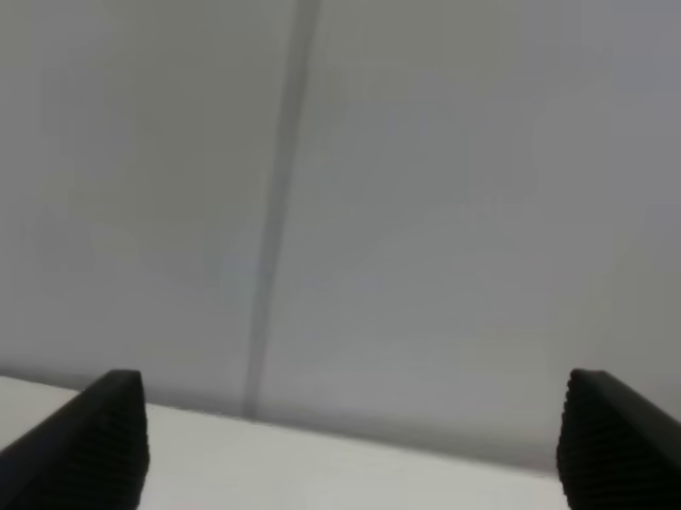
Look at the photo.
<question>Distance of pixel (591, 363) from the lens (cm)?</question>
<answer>approximately 64.3 cm</answer>
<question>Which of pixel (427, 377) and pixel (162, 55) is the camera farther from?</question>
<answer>pixel (427, 377)</answer>
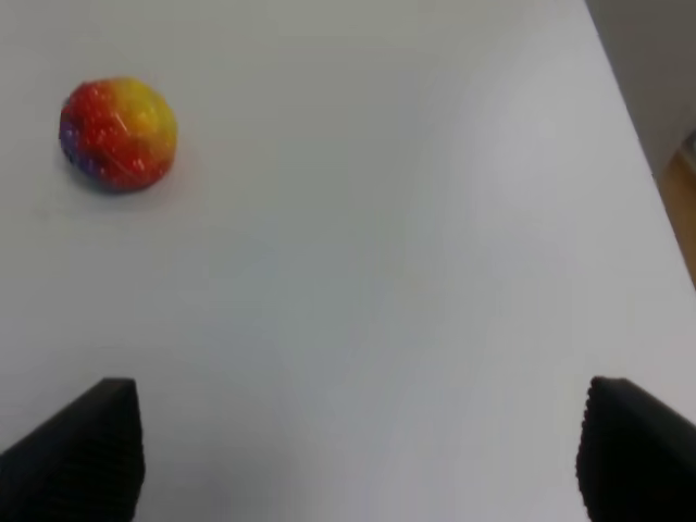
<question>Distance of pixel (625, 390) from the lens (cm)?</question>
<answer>approximately 11.2 cm</answer>
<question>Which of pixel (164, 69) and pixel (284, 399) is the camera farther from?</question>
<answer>pixel (164, 69)</answer>
